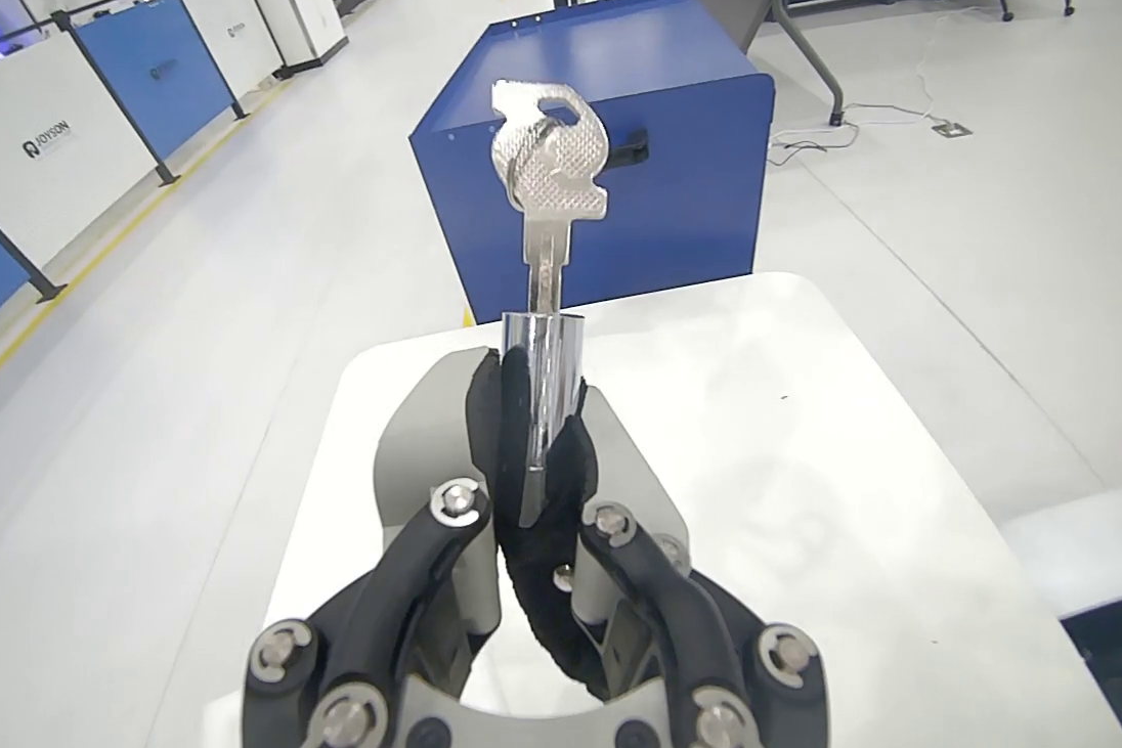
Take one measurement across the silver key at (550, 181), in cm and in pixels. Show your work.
Physical size ~ 5.1 cm
Edges: (549, 84), (553, 313)
Apparent size = sqrt((553 - 549)**2 + (313 - 84)**2) = 229 px
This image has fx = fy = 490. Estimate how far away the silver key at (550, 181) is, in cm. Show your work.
Depth = focal length * physical size / apparent size = 490 * 5.1 / 229 = 10.9 cm
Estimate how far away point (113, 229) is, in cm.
312.0
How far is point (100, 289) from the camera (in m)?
2.533
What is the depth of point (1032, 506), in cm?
95.8
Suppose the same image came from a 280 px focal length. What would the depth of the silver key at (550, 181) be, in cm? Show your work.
Depth = focal length * physical size / apparent size = 280 * 5.1 / 229 = 6.2 cm
